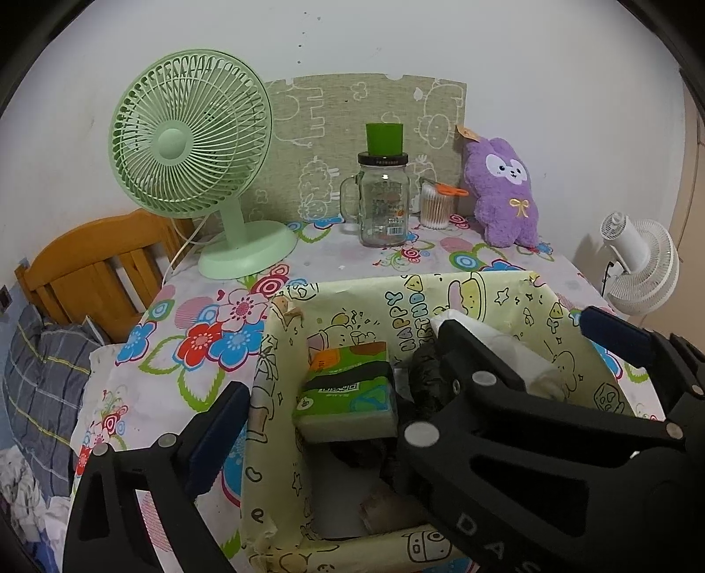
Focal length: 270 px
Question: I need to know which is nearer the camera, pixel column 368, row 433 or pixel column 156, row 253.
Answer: pixel column 368, row 433

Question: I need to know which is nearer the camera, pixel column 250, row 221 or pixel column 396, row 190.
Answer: pixel column 396, row 190

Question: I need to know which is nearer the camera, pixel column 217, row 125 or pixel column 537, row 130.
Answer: pixel column 217, row 125

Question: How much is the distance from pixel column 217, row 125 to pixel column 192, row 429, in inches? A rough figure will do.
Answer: 11 inches

